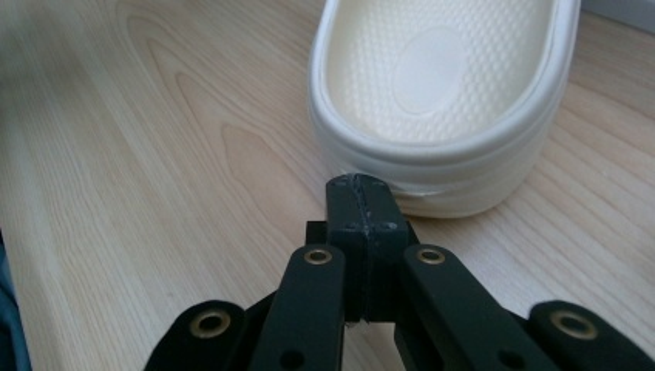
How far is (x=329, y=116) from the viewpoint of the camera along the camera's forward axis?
0.099 metres

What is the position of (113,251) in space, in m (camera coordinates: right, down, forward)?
(-0.101, 0.031, 0.158)

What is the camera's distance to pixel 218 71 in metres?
0.197

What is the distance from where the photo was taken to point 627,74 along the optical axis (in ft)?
0.458

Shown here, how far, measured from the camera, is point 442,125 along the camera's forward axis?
0.114 m

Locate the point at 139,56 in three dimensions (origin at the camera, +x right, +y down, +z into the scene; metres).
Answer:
(-0.124, -0.086, 0.221)

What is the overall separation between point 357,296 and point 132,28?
0.256 m

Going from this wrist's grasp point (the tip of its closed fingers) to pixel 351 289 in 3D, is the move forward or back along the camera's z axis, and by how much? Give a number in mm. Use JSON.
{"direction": "back", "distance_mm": 31}

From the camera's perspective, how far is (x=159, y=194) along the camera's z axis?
16.7cm

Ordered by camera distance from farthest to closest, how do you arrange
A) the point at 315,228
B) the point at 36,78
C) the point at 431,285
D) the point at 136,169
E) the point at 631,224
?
the point at 36,78
the point at 136,169
the point at 631,224
the point at 315,228
the point at 431,285

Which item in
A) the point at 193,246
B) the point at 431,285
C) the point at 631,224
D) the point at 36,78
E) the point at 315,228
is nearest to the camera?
the point at 431,285

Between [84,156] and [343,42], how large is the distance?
165 millimetres

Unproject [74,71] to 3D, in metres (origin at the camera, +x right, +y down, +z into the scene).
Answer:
(-0.174, -0.079, 0.230)

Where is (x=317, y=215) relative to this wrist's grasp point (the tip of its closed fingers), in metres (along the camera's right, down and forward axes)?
(-0.013, 0.004, 0.030)

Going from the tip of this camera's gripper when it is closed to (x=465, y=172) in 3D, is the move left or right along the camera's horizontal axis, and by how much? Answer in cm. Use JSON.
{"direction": "right", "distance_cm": 3.6}

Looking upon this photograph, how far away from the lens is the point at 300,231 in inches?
5.55

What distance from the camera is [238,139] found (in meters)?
0.170

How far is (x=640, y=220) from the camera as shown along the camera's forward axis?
0.115m

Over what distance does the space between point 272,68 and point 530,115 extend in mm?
136

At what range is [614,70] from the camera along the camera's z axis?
14.2 cm

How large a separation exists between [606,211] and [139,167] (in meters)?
0.208

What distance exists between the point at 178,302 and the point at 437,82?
0.433 ft

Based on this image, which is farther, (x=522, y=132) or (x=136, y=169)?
(x=136, y=169)

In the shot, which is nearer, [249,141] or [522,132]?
[522,132]

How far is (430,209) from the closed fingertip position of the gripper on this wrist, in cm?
2.5

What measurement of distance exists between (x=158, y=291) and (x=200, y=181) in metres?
0.053

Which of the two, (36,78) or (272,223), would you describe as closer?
(272,223)
